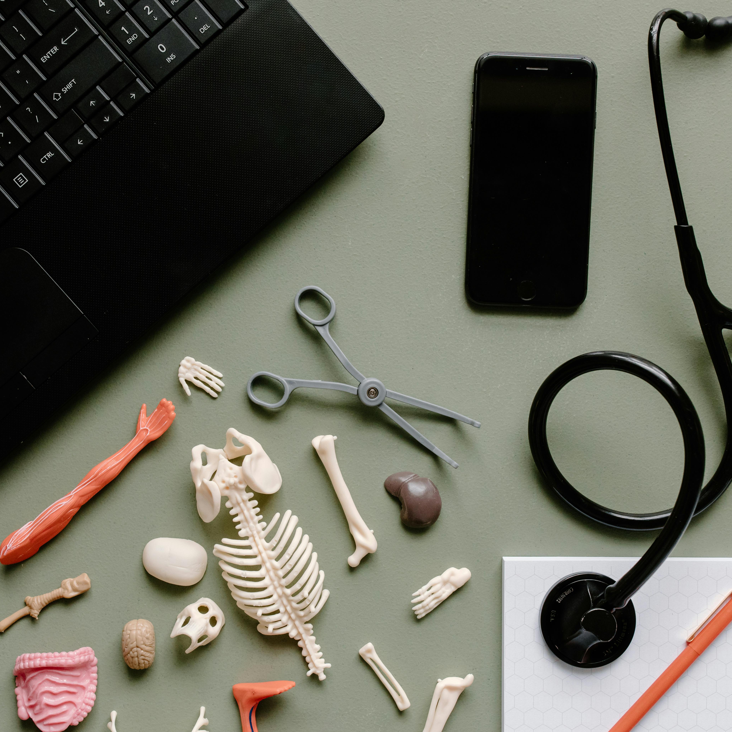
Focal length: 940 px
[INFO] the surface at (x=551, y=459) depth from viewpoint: 517 mm
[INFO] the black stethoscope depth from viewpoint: 501 mm
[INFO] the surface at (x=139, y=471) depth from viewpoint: 525 mm
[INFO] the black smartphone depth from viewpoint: 518 mm
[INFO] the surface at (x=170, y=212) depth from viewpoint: 491 mm
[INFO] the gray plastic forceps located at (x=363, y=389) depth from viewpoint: 516 mm
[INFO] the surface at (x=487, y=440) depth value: 531 mm
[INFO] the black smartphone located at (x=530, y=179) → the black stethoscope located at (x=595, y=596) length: 229 mm
